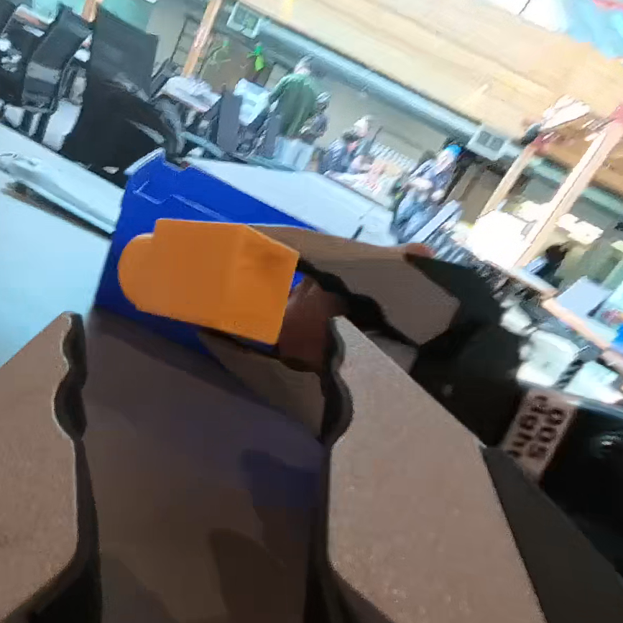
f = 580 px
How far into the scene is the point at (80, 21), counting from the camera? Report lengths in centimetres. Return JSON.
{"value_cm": 357.9}
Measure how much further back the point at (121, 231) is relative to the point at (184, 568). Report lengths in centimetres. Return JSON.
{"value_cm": 17.0}
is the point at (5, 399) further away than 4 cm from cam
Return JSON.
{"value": true}
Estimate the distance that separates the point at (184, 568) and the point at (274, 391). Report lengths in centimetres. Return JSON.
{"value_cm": 9.1}
